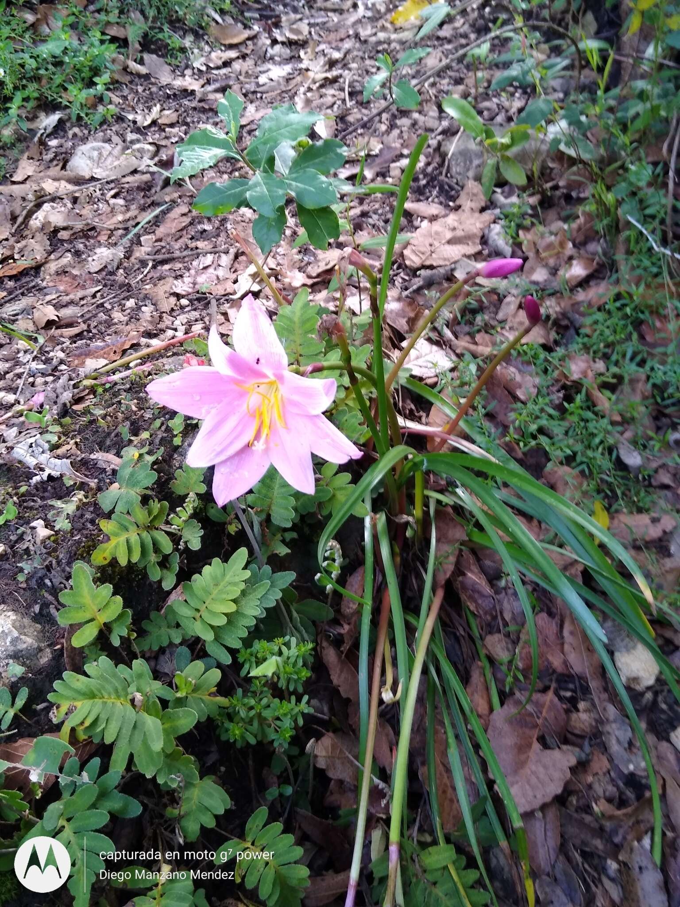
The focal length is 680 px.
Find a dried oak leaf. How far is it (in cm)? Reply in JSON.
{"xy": [527, 752], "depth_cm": 29.3}
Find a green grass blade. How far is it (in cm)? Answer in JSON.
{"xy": [366, 625], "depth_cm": 28.6}
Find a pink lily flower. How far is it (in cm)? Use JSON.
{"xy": [255, 410], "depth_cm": 25.7}
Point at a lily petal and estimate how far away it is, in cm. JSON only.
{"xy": [191, 390], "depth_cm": 25.0}
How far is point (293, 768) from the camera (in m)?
0.30
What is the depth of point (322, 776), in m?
0.30
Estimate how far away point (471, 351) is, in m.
0.40
